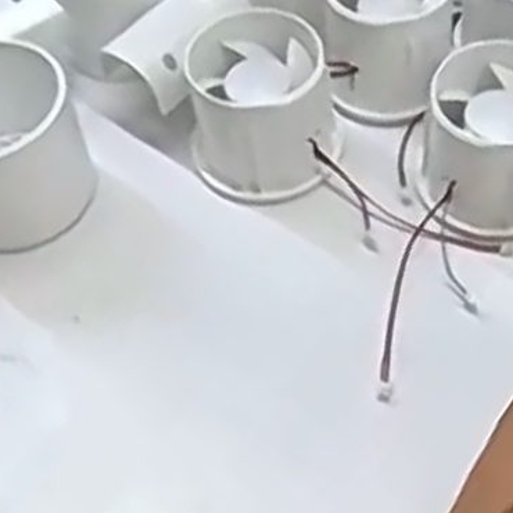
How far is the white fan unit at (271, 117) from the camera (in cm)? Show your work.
Edge pixels: (261, 8), (261, 203)
Real size ≈ 7.4 cm
Apparent size = 203 - 8 = 195 px
Focal length ≈ 1110 px
Depth = focal length * real size / apparent size = 1110 * 7.4 / 195 = 42.1 cm
